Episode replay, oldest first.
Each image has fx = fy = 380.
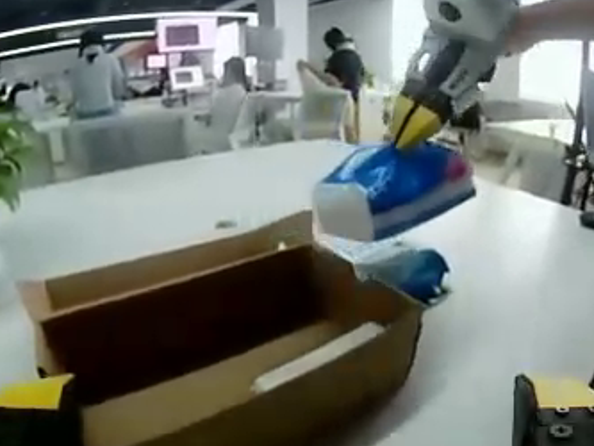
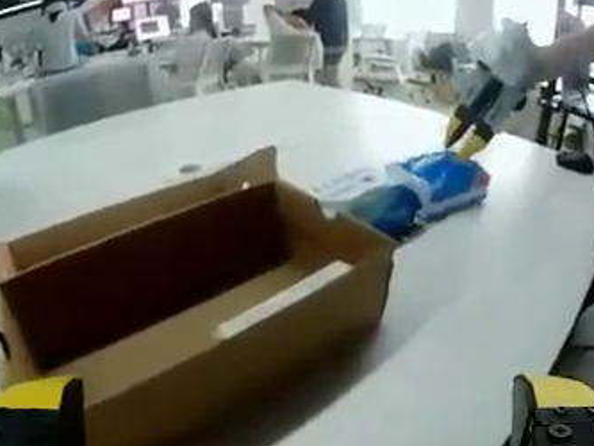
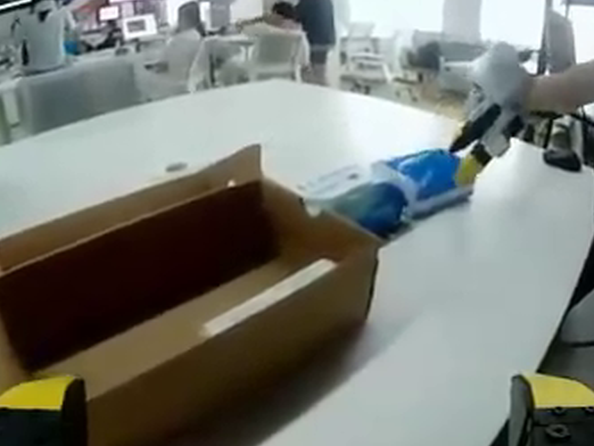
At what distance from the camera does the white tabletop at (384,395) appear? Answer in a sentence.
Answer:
Looking through the camera, the white tabletop at (384,395) is about 26.2 cm away.
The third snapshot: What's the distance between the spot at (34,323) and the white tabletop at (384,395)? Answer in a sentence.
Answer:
The estimated distance from the white tabletop at (384,395) to the spot at (34,323) is 29.4 cm.
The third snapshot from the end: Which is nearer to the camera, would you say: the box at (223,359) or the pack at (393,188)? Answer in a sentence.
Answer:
Comparing the box at (223,359) with the pack at (393,188), the nearer to the camera is the pack.
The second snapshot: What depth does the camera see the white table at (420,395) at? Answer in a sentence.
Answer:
Looking through the camera, the white table at (420,395) is about 26.0 cm away.
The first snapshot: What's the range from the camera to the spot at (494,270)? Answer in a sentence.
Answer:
Relative to the camera, the spot at (494,270) sits at a depth of 51.1 cm.
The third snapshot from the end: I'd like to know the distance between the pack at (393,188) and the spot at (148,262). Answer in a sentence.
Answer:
distance from the pack at (393,188) to the spot at (148,262) is roughly 32.3 cm
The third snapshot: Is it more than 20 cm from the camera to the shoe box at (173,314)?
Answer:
yes
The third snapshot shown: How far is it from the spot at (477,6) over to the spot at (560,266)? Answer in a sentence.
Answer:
The spot at (560,266) lies at a distance from the spot at (477,6) of about 510.7 cm.
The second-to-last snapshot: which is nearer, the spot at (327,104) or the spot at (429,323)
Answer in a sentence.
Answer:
Comparing the spot at (327,104) with the spot at (429,323), the nearer to the camera is the spot at (429,323).
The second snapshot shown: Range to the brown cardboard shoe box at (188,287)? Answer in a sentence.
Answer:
The brown cardboard shoe box at (188,287) sits 35.3 cm from the camera.
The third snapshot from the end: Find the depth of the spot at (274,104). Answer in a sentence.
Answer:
The distance between the lens and the spot at (274,104) is 386.0 cm.
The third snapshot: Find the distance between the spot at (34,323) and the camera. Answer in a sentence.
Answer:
Judging by eye, the spot at (34,323) is 25.9 cm from the camera.
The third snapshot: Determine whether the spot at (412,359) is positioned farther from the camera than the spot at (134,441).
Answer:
yes
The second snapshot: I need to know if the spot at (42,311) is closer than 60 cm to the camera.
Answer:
yes
